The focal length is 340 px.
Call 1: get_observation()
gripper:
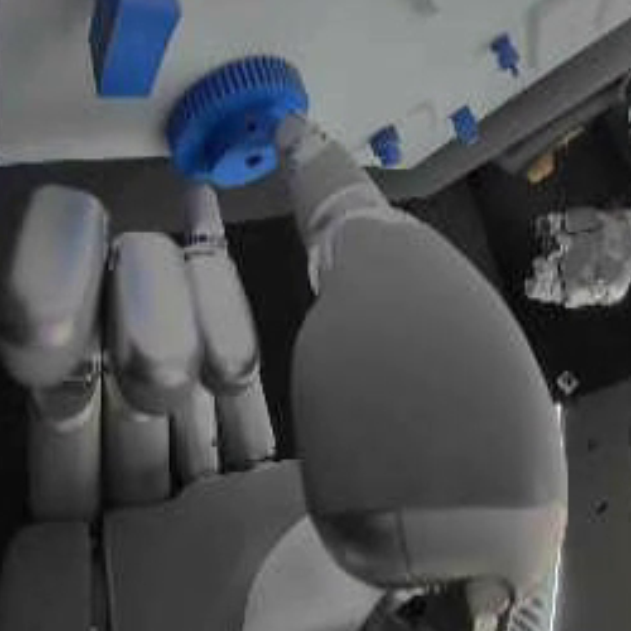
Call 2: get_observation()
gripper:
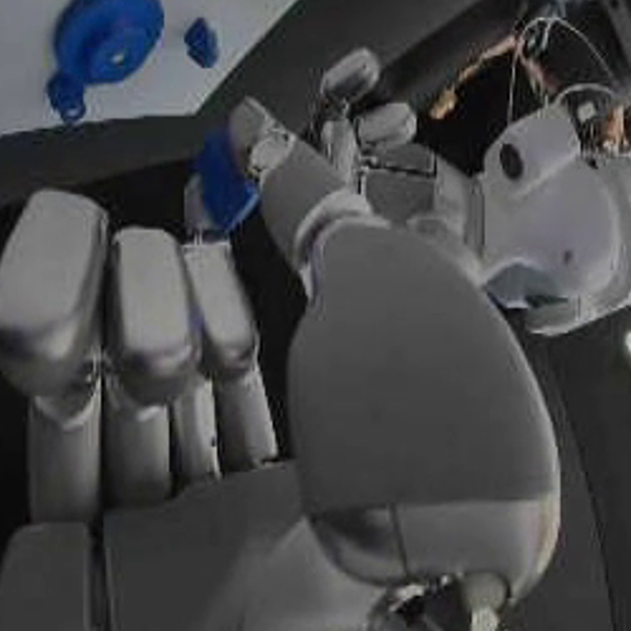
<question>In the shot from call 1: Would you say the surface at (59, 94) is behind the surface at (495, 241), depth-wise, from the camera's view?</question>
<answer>Nope.</answer>
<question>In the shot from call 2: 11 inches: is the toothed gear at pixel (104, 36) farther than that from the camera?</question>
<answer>Nope.</answer>
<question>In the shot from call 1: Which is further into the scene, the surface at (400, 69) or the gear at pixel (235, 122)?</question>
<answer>surface at (400, 69)</answer>
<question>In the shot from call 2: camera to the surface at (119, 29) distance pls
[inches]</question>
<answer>4.7</answer>
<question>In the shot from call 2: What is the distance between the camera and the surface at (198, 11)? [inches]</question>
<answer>6.6</answer>
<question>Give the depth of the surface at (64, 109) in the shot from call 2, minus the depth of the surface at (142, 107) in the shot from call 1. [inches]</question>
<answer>1.4</answer>
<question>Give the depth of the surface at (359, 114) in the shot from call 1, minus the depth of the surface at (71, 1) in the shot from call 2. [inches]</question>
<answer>3.6</answer>
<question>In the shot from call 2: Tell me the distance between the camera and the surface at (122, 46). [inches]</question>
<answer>5.0</answer>
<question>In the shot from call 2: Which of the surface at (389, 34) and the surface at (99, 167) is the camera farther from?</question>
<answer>surface at (389, 34)</answer>
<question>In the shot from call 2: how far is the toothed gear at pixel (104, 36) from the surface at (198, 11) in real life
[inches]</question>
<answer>2.9</answer>
